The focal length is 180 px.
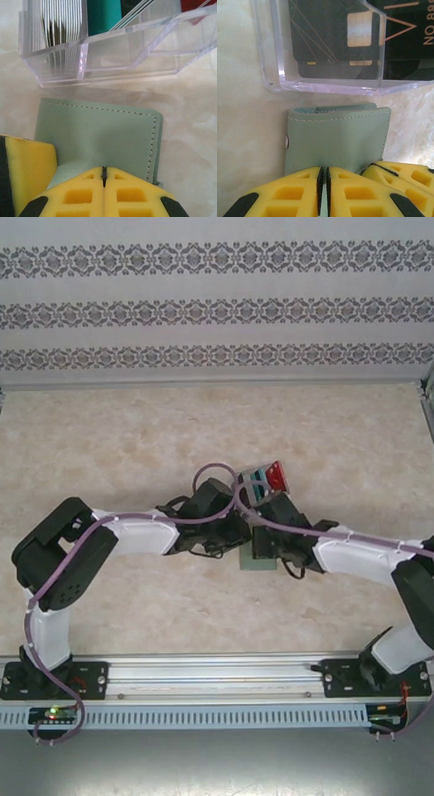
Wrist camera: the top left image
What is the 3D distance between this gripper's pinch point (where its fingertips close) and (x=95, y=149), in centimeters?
1.5

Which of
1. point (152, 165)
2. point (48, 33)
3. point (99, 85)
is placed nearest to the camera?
point (48, 33)

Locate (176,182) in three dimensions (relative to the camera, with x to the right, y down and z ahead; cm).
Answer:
(4.0, 4.4, 10.5)

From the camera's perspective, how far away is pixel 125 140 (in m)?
0.093

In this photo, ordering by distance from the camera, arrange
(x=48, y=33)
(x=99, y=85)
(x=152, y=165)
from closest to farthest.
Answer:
(x=48, y=33), (x=152, y=165), (x=99, y=85)

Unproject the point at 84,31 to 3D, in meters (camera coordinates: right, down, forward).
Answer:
(-0.009, -0.030, 0.068)

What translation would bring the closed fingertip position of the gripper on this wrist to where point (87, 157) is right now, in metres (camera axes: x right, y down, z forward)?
(-0.010, -0.009, 0.003)

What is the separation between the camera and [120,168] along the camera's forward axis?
3.64 inches

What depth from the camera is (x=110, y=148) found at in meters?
0.094

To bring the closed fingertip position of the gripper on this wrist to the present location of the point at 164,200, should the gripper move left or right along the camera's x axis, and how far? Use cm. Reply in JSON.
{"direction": "right", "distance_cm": 2.1}

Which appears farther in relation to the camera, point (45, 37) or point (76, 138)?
point (76, 138)

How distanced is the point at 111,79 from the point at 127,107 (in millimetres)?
30

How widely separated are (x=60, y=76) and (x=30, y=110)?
3.5cm

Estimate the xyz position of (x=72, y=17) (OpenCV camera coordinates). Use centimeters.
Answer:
(-1.3, -3.3, 6.5)

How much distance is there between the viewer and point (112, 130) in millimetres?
95

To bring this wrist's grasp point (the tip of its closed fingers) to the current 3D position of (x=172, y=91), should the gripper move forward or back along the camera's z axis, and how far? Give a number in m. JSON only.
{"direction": "forward", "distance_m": 0.018}

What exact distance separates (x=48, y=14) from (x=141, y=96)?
7.0 cm

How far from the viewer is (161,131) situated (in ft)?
0.312

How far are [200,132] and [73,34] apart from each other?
0.292 feet

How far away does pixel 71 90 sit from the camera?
0.121m

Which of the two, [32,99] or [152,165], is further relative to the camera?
[32,99]

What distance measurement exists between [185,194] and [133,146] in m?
0.046

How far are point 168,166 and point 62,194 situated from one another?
6.8cm

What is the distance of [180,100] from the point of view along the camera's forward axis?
109 mm

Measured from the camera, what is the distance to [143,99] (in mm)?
113

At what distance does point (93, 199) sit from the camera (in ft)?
0.200

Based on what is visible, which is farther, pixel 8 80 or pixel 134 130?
pixel 8 80
